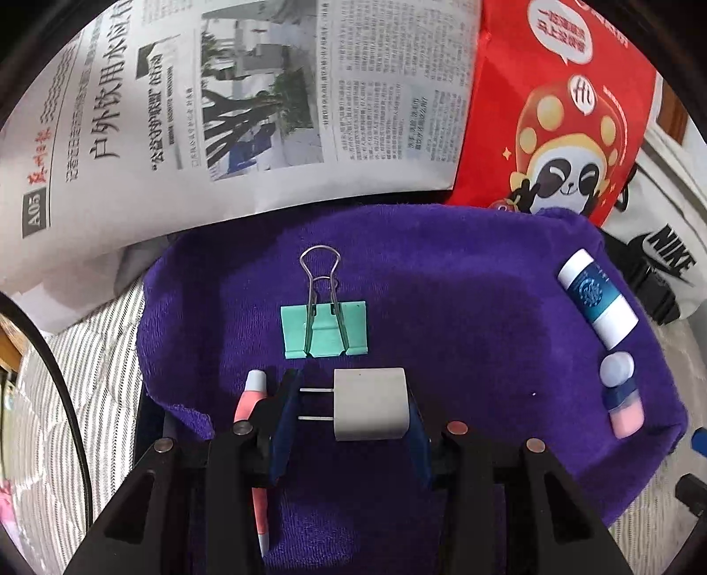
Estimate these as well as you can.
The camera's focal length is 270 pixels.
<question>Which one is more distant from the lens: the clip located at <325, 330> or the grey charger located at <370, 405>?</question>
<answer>The clip is more distant.</answer>
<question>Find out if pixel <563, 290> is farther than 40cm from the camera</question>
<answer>no</answer>
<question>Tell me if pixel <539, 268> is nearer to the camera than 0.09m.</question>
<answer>no</answer>
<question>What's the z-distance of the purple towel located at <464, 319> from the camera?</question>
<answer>Its depth is about 15.2cm.</answer>
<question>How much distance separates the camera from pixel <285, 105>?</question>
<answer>Somewhere near 10.7cm.</answer>
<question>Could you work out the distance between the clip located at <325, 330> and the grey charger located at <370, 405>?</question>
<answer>Best guess: 4.8cm.</answer>
